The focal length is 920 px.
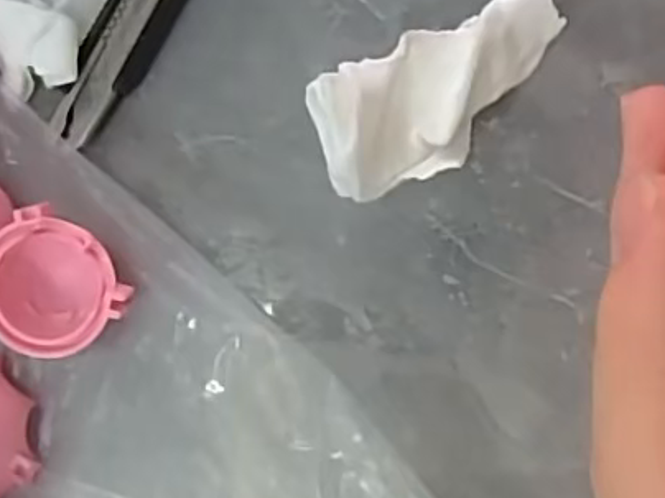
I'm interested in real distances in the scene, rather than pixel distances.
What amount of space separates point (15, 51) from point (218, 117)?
49 millimetres

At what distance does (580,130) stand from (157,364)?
0.107 meters

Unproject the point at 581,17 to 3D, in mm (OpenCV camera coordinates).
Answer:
(57, -53, 209)

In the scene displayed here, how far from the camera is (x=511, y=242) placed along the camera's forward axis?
0.665ft

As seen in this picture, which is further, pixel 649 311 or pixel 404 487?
pixel 404 487

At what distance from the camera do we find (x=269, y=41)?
0.705ft

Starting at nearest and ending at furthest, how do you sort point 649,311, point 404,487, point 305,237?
1. point 649,311
2. point 404,487
3. point 305,237

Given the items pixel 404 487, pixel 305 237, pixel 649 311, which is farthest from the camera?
pixel 305 237

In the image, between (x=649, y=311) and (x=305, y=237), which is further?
(x=305, y=237)

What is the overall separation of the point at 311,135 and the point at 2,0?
78 mm

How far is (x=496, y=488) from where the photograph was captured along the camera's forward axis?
195 mm

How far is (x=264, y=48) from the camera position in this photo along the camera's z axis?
8.46 inches

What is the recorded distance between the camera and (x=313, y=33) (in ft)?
0.703

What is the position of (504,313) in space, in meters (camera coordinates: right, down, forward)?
(0.037, 0.014, 0.201)

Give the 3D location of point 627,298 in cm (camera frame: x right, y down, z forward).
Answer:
(3.7, 0.6, 11.8)

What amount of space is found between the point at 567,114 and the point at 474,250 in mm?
37

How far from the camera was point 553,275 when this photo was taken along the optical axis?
201 mm

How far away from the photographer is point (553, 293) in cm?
20.0

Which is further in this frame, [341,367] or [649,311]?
[341,367]

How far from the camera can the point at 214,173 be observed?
0.693 feet

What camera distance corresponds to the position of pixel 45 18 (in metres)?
0.204

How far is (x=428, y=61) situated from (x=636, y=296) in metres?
0.096

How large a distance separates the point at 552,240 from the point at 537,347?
2.3cm
